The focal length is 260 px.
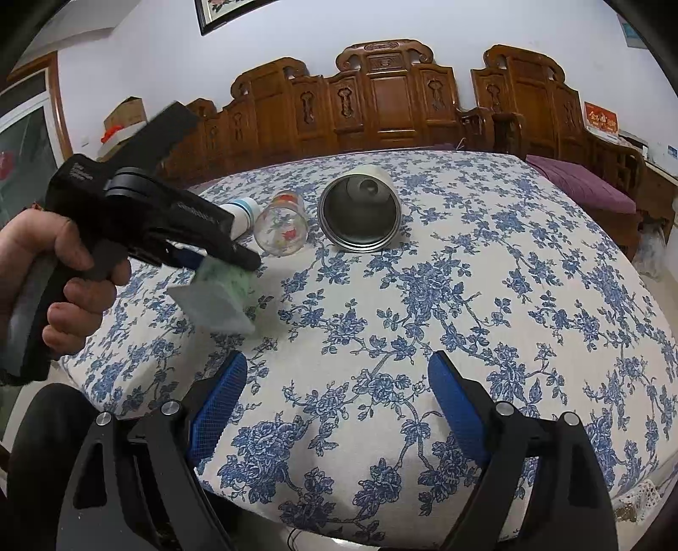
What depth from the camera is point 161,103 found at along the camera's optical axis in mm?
1354

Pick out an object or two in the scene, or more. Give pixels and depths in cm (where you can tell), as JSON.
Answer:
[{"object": "green cup", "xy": [220, 293], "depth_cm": 18.4}, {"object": "red sign", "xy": [599, 121]}, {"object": "bench", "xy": [582, 185]}]

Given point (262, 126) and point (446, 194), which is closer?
point (446, 194)

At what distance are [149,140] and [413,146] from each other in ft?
4.365

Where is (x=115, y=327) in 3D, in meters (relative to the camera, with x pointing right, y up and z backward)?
(-0.322, -0.061, -0.274)

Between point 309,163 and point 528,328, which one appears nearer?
point 528,328

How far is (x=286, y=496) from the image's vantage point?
0.380 ft

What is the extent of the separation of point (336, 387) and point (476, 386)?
0.109 meters

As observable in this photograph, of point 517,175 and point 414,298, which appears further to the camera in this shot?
point 517,175

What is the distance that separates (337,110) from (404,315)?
1.380m

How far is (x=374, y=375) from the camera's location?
0.576 feet

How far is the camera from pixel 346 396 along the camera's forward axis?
0.167 m

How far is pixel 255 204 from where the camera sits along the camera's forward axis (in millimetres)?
402

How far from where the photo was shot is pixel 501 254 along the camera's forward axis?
0.248 meters

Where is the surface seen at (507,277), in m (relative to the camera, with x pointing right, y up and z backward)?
(0.170, 0.009, -0.221)

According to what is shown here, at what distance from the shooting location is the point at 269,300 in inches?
10.25

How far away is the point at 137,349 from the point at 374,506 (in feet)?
0.948

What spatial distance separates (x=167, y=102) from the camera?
1347mm
